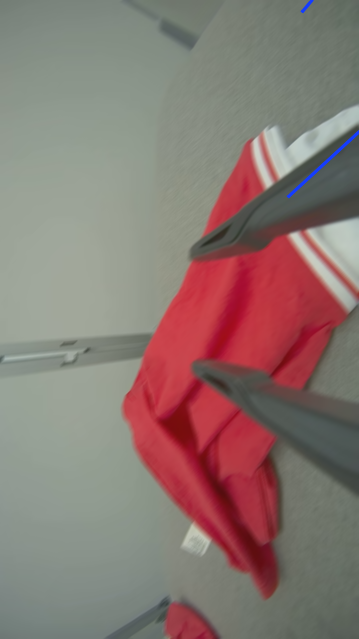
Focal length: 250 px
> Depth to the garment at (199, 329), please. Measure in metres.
0.250 meters.
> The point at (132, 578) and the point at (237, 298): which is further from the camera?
The point at (132, 578).
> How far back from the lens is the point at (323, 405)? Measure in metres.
0.064 meters.
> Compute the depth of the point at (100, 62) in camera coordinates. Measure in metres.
0.629 meters.
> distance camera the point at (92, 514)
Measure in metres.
0.727 meters.
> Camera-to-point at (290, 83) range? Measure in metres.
0.210 meters.
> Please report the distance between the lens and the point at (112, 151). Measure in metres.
0.669 meters.
